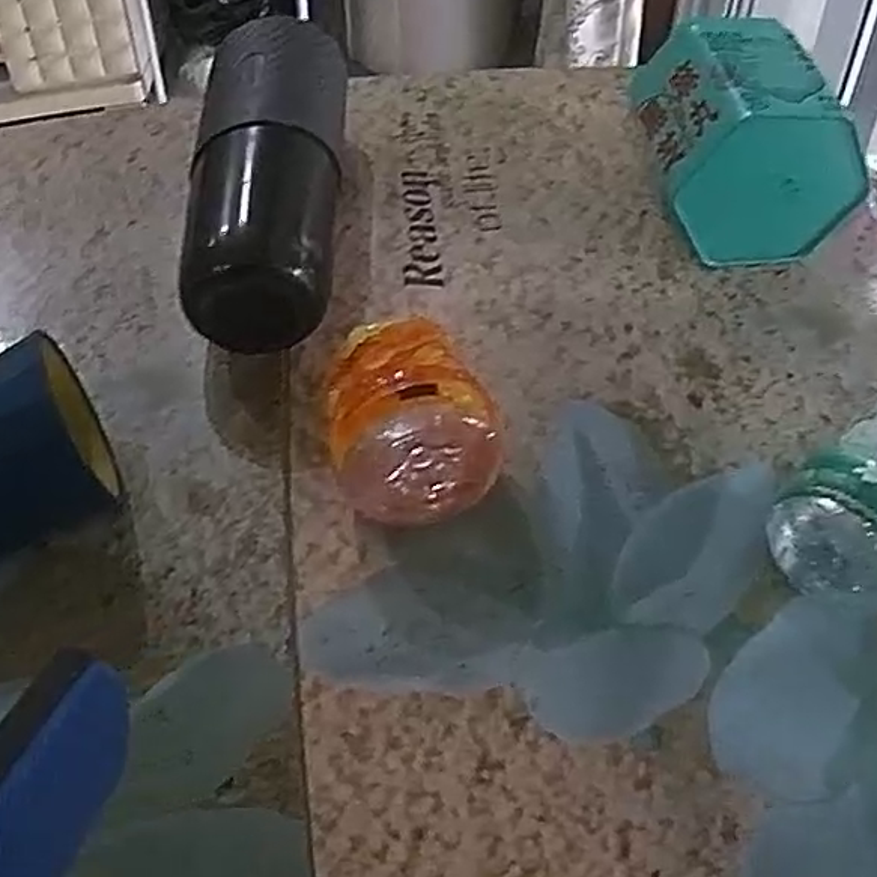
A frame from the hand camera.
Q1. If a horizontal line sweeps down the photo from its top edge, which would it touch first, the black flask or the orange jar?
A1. the black flask

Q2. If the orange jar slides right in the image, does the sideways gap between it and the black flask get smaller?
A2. no

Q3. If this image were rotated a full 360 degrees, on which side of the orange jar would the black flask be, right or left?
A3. left

